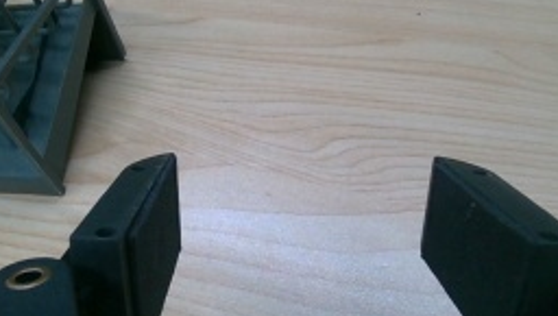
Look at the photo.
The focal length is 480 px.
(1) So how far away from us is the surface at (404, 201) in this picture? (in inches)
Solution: 7.3
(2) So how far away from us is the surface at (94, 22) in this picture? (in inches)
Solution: 9.5
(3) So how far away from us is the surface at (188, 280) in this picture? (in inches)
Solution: 6.9
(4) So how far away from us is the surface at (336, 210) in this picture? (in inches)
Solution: 7.3
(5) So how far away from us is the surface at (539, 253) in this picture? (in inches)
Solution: 2.7
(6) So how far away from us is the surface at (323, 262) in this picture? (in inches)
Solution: 6.8
